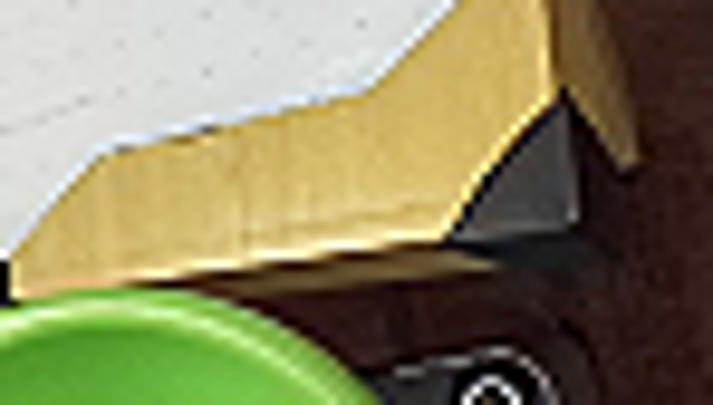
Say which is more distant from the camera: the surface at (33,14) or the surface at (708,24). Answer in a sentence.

The surface at (708,24) is further.

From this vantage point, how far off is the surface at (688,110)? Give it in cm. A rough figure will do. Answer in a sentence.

I'd estimate 104 cm.

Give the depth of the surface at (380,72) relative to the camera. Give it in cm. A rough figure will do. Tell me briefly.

37 cm, roughly.

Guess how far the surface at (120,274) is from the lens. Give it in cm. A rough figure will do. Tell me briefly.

Maybe 40 cm.

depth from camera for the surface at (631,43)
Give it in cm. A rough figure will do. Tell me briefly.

About 108 cm.

